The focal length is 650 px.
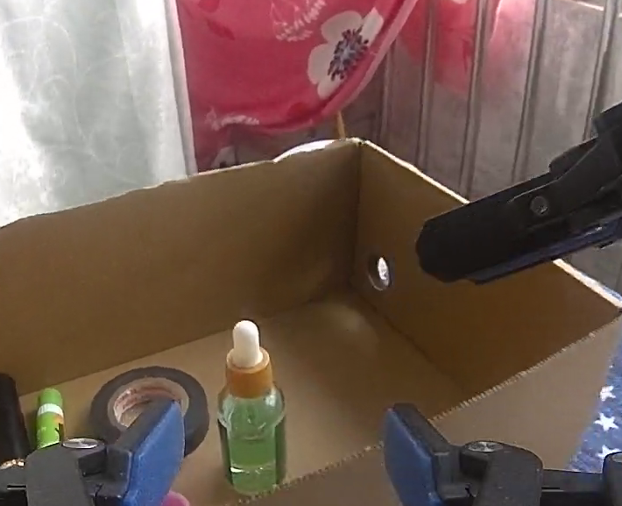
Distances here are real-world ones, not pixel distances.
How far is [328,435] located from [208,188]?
0.500ft

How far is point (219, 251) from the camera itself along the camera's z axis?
395mm

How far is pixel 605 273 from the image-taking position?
1.178 meters

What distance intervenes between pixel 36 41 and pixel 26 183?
0.775 ft

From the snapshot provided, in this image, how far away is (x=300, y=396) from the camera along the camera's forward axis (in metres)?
0.360

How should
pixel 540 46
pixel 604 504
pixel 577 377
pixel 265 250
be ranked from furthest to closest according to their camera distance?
1. pixel 540 46
2. pixel 265 250
3. pixel 577 377
4. pixel 604 504

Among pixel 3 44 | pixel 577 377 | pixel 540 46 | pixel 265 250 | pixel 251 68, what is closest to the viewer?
pixel 577 377

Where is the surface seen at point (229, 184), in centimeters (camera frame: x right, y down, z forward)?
(-4.7, -3.9, 37.9)

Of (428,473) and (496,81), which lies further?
(496,81)

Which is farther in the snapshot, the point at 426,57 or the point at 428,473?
the point at 426,57

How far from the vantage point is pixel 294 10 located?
1.301m

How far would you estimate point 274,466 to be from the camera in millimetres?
291

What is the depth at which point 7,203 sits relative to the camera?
980mm

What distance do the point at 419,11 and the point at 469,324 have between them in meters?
1.149

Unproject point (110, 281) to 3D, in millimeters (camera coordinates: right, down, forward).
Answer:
(-115, 16, 368)

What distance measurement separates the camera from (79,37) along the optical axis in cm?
100.7

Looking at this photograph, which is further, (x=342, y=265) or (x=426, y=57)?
(x=426, y=57)

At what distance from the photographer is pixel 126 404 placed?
0.345 meters

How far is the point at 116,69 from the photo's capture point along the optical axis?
42.08 inches

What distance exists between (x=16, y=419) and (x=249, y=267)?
169 millimetres

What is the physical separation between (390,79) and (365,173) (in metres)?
1.115

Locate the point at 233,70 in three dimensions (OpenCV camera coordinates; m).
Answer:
(-0.164, -0.390, 1.376)

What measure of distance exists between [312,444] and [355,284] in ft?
0.475
